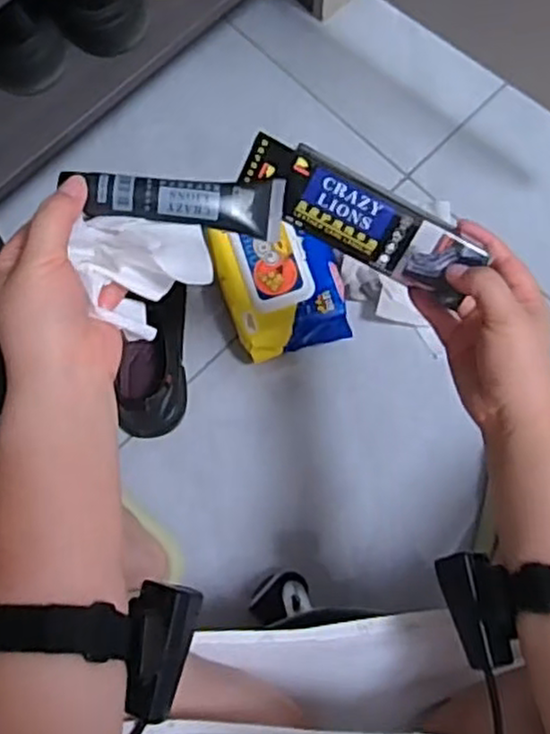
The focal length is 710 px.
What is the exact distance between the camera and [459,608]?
45.7cm

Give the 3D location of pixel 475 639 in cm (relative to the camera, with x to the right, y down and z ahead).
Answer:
(12.3, 16.7, 44.8)

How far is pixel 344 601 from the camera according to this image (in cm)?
78.1

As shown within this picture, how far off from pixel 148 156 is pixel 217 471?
413 millimetres

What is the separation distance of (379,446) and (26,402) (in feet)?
1.72

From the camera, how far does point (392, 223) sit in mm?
473

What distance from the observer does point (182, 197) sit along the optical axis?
16.06 inches

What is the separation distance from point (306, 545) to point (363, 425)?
149 mm

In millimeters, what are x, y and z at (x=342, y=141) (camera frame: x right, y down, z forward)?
(88, -294, 925)

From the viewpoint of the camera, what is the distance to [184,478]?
81.0cm

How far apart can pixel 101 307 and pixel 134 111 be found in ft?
1.93

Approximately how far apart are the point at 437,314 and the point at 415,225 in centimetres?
7.5

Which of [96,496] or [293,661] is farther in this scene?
[293,661]

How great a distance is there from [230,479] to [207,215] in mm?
454

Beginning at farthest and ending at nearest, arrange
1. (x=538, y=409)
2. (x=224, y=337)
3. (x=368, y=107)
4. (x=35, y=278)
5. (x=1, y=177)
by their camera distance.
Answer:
(x=368, y=107)
(x=224, y=337)
(x=1, y=177)
(x=538, y=409)
(x=35, y=278)

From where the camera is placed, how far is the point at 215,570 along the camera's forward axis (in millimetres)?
783

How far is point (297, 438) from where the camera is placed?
0.82 m

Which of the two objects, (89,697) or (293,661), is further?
(293,661)

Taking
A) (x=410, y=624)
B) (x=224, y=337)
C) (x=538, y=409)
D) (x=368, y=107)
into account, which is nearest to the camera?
(x=538, y=409)

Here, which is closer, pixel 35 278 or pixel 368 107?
pixel 35 278

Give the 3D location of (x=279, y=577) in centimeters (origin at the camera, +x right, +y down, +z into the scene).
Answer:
(0.4, 21.4, 73.7)

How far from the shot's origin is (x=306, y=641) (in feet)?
1.78

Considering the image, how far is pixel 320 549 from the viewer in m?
0.80
